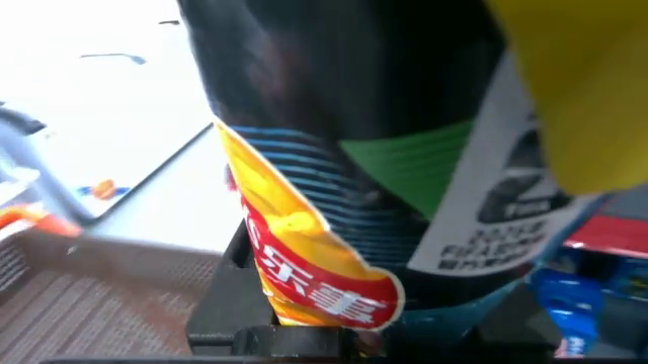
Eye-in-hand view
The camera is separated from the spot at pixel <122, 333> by 19 in.
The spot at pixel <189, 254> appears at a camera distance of 19 in.
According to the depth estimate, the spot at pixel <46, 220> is 22 in from the camera.
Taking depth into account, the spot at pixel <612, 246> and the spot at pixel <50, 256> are 32 in apart.
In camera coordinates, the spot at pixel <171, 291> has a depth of 20 in.
